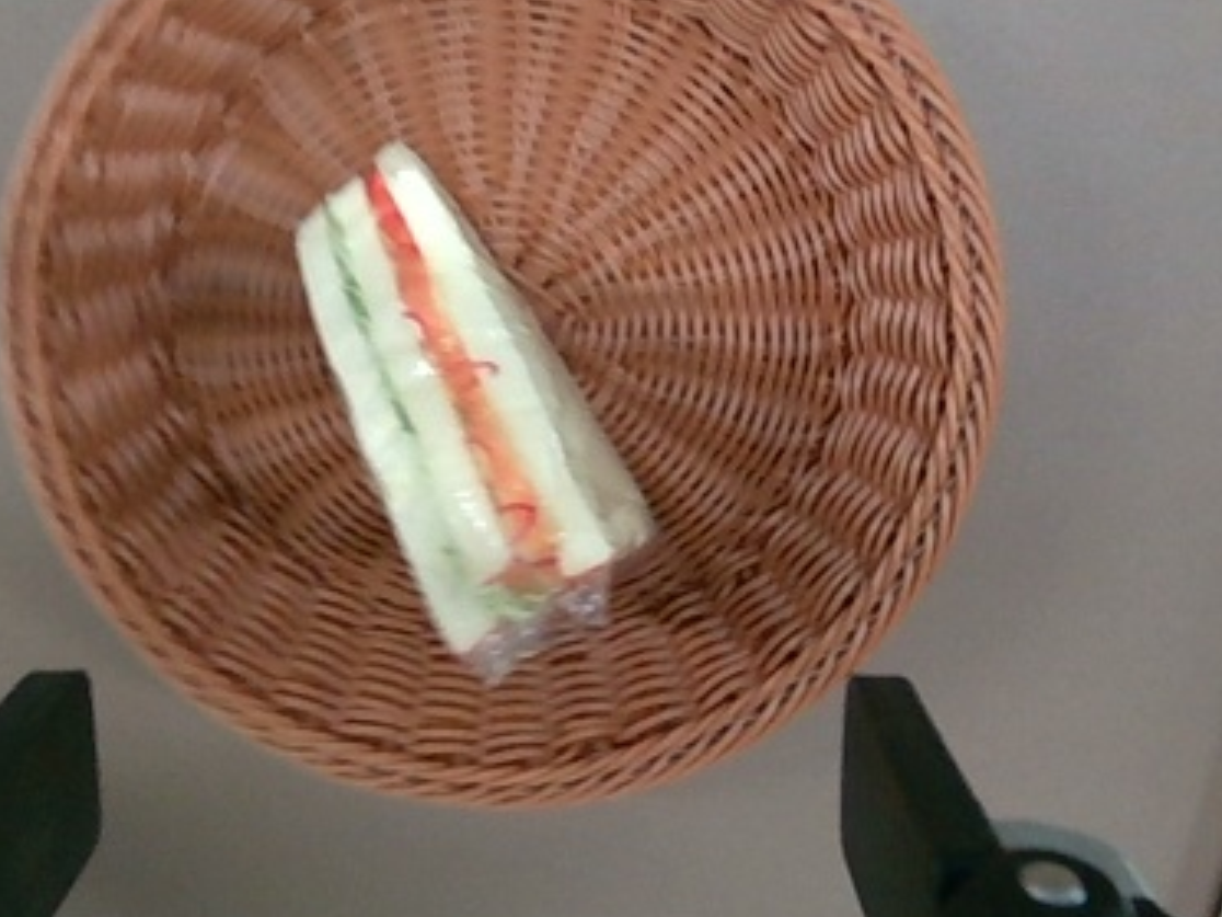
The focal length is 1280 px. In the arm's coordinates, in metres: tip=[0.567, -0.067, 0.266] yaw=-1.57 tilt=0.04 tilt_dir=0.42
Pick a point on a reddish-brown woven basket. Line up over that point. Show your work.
Reddish-brown woven basket: pixel (684, 119)
Where the gripper would land: (533, 406)
Offset right in the picture ≈ 0.045 m
Offset up in the picture ≈ 0.073 m
Picture right, in the arm's axes = (cos(yaw), sin(yaw)) = (cos(-1.57), sin(-1.57)) = (0.001, -1.000)
Picture up, in the arm's axes = (-sin(yaw), cos(yaw)) = (1.000, 0.001)
Move = offset right × picture right + offset up × picture up = 0.045 × (0.001, -1.000) + 0.073 × (1.000, 0.001) = (0.073, -0.045) m
Target = tip + move = (0.567, -0.067) + (0.073, -0.045) = (0.640, -0.112) m
Distance to move = √(0.073² + (-0.045)²) = 0.086 m
Lined up before moving (within 0.02 m)? 0.086 ≥ 0.02, so no
